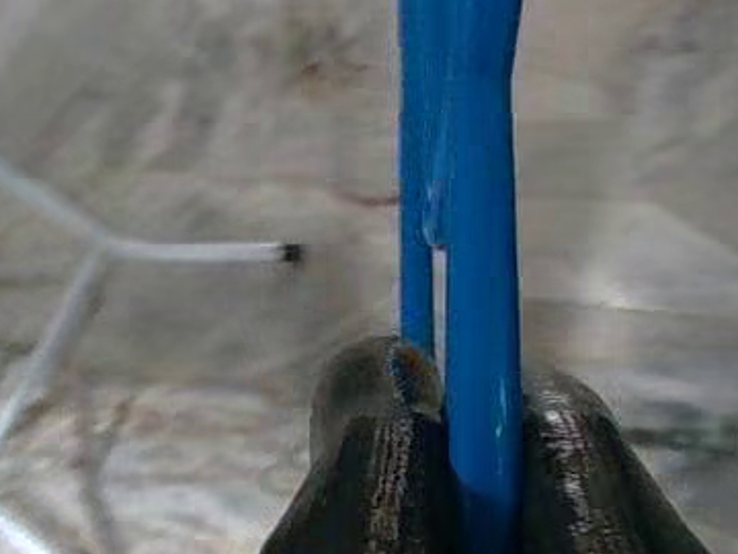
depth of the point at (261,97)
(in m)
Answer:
1.259 metres.
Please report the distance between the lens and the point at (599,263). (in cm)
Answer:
92.7 centimetres.
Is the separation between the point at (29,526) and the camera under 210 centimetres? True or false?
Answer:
True
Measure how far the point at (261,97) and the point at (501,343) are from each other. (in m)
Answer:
Roughly 1.230 metres.
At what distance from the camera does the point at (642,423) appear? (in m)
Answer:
I'd say 0.828 metres.
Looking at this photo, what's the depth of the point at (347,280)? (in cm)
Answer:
Somewhere near 101.3 centimetres.
